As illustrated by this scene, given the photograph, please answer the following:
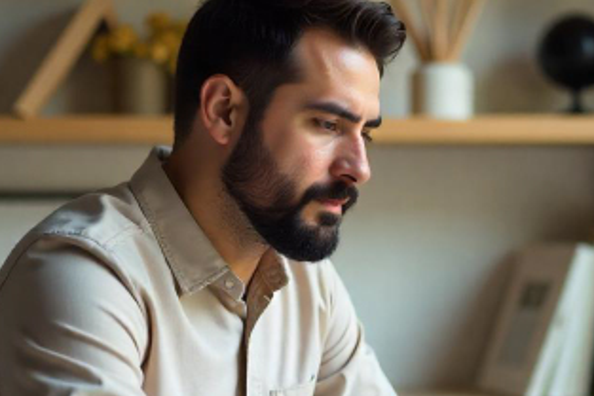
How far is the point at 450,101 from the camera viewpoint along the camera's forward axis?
8.96 ft

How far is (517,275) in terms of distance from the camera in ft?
9.51

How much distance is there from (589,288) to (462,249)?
334 mm

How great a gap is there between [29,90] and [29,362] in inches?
54.0

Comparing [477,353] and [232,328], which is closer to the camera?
[232,328]

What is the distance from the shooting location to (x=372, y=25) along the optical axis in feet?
5.74

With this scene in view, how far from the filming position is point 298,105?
1.73 metres

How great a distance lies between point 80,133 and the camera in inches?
106

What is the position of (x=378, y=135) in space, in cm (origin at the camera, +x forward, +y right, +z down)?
(264, 16, -12)

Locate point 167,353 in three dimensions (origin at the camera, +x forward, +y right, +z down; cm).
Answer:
(165, -15, 19)

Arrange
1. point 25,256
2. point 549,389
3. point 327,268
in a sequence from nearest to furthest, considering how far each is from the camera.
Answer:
point 25,256
point 327,268
point 549,389

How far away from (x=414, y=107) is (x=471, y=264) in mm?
411

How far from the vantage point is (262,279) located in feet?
5.89

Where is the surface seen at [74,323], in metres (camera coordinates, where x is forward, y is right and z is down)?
(1.47, -0.24, 0.13)

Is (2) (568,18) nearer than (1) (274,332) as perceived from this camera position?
No

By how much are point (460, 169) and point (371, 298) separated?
338 millimetres

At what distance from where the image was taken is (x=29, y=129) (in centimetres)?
269

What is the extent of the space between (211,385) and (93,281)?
0.82ft

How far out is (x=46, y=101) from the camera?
112 inches

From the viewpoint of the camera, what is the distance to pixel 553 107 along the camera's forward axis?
2.95 metres

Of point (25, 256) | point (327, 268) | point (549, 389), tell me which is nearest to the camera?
point (25, 256)

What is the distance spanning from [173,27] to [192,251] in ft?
3.94

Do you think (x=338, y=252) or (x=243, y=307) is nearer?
(x=243, y=307)
